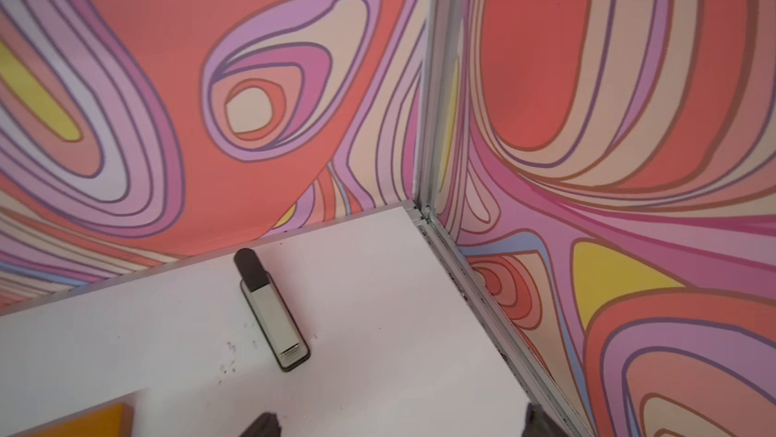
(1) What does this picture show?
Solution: A slim, pale object with black edges and a black end lies on a white surface, in a corner between two panels covered in colorful swirling patterns.
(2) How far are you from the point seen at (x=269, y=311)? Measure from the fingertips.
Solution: 30.6cm.
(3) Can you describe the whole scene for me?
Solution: A white surface meets two upright panels decorated with wavy, psychedelic shapes in red, pink, purple, cream and yellow, with a metal-looking post where the panels join. A narrow light-colored object with a black end rests on the surface, and part of an orange-yellow item shows at the lower left. Two dark tips, probably the gripper's, poke in along the bottom edge.
